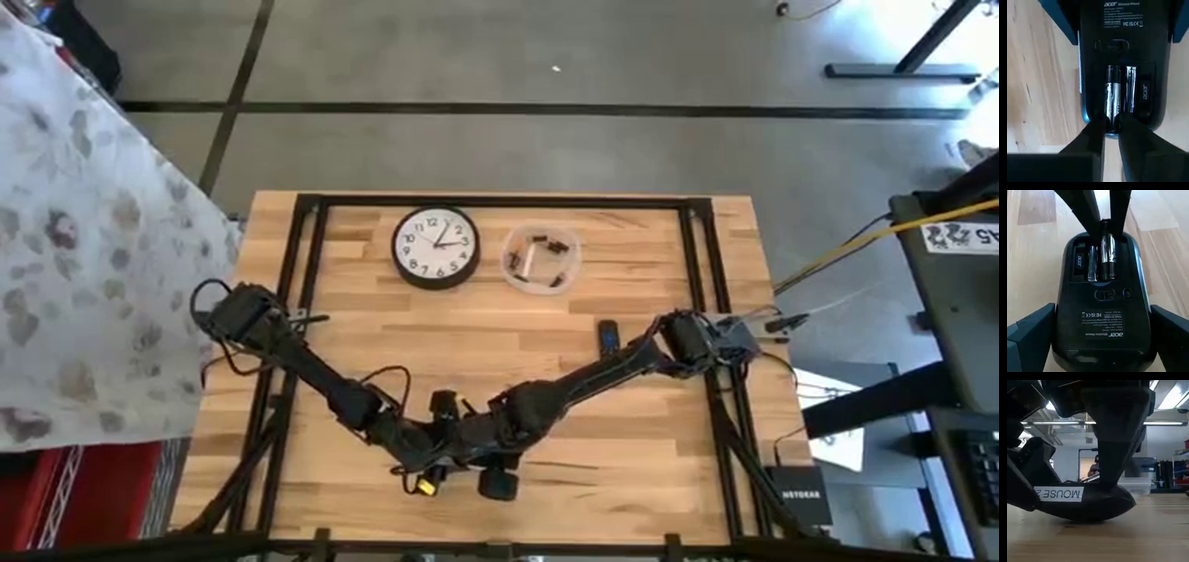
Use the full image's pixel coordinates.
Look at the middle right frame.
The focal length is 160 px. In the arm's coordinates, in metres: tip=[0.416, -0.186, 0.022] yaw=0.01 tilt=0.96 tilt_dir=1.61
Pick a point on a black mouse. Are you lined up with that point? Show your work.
Black mouse: pixel (1101, 316)
Where the gripper would land if it went straight down: (1101, 311)
Error right in the picture ≈ -0.001 m
Error up in the picture ≈ -0.011 m
Picture right, in the arm's axes = (cos(yaw), sin(yaw)) = (cos(0.01), sin(0.01)) = (1.000, 0.010)
Picture up, in the arm's axes = (-sin(yaw), cos(yaw)) = (-0.010, 1.000)
Move = error right * picture right + error up * picture up = -0.001 * (1.000, 0.010) + (-0.011) * (-0.010, 1.000) = (-0.001, -0.011) m
New position = tip + move = (0.416, -0.186) + (-0.001, -0.011) = (0.415, -0.197) m
Distance to move = sqrt((-0.001)^2 + (-0.011)^2) = 0.011 m
Lined up (within 0.02 m)? 0.011 < 0.02, so yes
